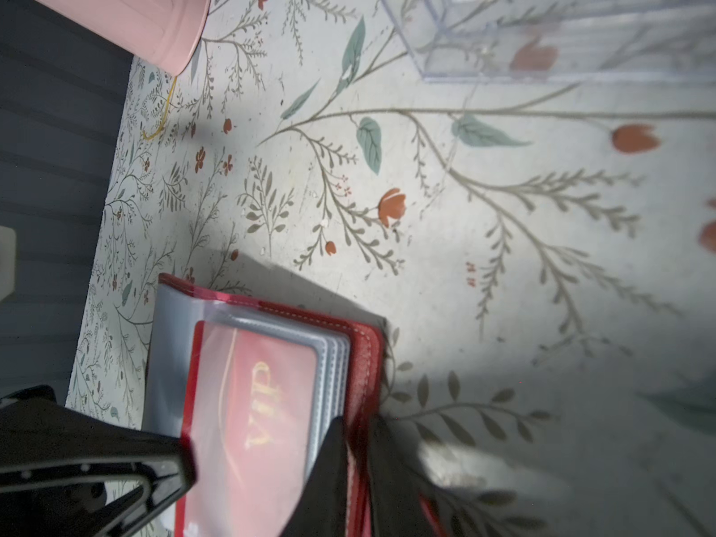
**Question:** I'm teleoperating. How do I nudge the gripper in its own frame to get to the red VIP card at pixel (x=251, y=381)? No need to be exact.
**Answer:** left by 39 mm, up by 8 mm and forward by 13 mm

